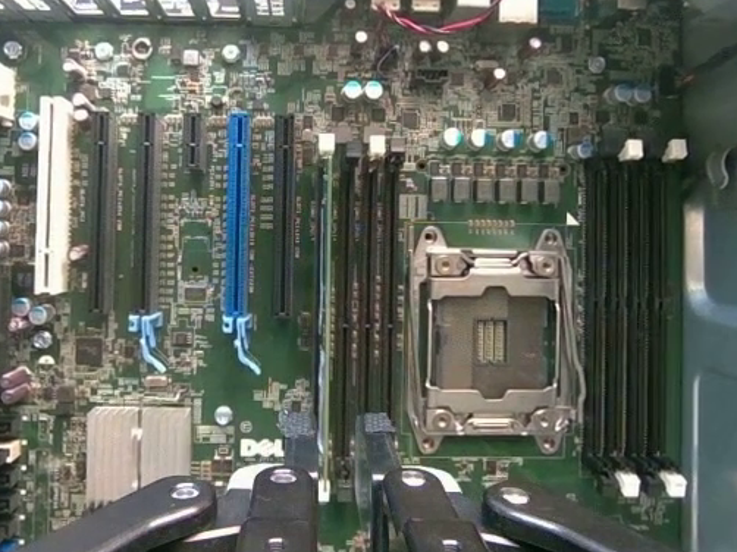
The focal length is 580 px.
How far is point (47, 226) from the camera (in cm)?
25.1
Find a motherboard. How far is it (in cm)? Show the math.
Pixel: (339, 218)
Endpoints: (11, 283), (677, 276)
Apparent size = sqrt((677 - 11)^2 + (283 - 276)^2) = 666 px
Real size: about 30.9 cm
Depth = focal length * real size / apparent size = 580 * 30.9 / 666 = 26.9 cm
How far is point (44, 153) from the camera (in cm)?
25.1
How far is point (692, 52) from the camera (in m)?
0.267
